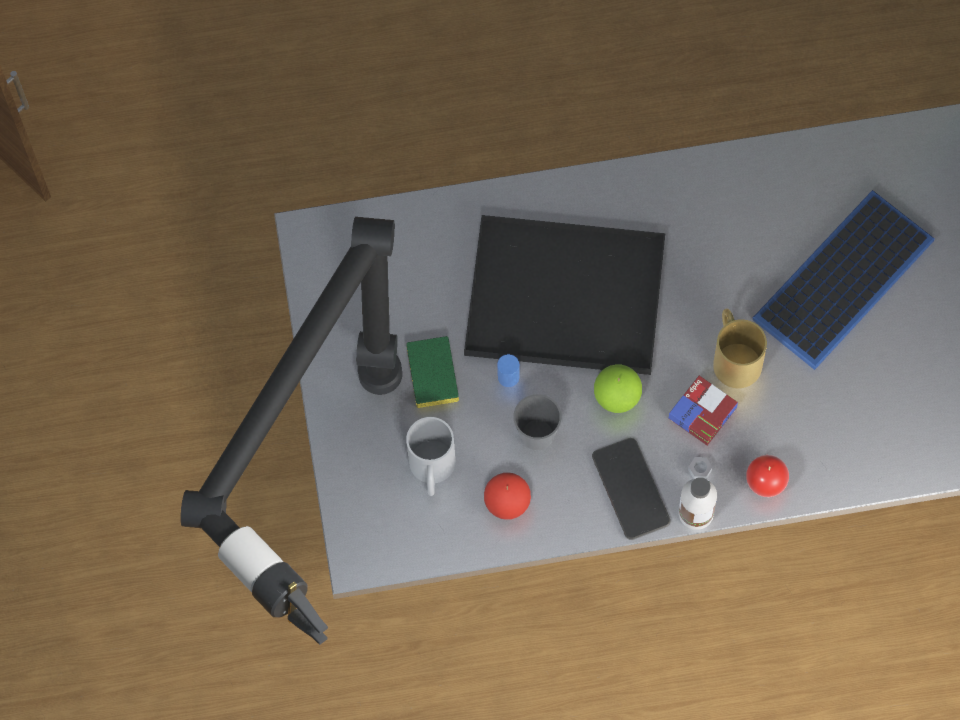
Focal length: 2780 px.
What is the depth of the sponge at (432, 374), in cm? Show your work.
Real size ≈ 11.0 cm
Edge pixels: (427, 339), (438, 404)
Size in the image = √((438 - 427)² + (404 - 339)²) = 66 px
Depth = focal length · real size / size in the image = 2780 · 11.0 / 66 = 463.3 cm
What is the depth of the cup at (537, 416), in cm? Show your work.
Real size ≈ 8.5 cm
Edge pixels: (527, 396), (550, 443)
Size in the image = √((550 - 527)² + (443 - 396)²) = 52 px
Depth = focal length · real size / size in the image = 2780 · 8.5 / 52 = 454.4 cm
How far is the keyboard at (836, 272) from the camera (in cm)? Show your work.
Real size ≈ 12.9 cm
Edge pixels: (814, 252), (873, 306)
Size in the image = √((873 - 814)² + (306 - 252)²) = 80 px
Depth = focal length · real size / size in the image = 2780 · 12.9 / 80 = 448.3 cm
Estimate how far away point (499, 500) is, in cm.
429.6
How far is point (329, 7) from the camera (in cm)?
541.3
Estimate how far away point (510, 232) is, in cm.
452.6
